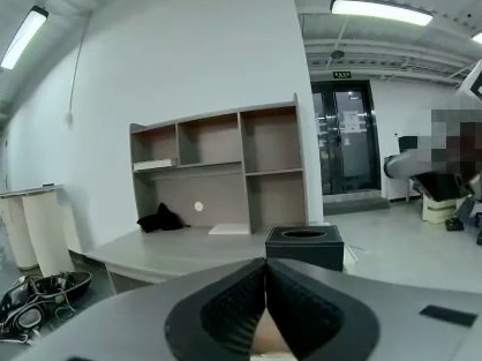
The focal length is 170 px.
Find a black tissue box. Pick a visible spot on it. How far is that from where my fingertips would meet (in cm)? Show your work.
Where the fingertips would meet: pixel (274, 251), depth ~ 11.0 cm
Black tissue box: pixel (304, 246), depth ~ 42.7 cm
Ahead = object depth - fingertip depth = 42.7 - 11.0 = 31.7 cm
Right of the fingertips ~ 10.2 cm
Down from the fingertips ~ 14.2 cm
Distance = sqrt(ahead**2 + right**2 + down**2) = sqrt(31.7**2 + 10.2**2 + 14.2**2) = 36.2 cm
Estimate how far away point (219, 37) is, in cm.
88.4
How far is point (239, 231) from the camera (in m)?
0.80
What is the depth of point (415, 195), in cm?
289.6
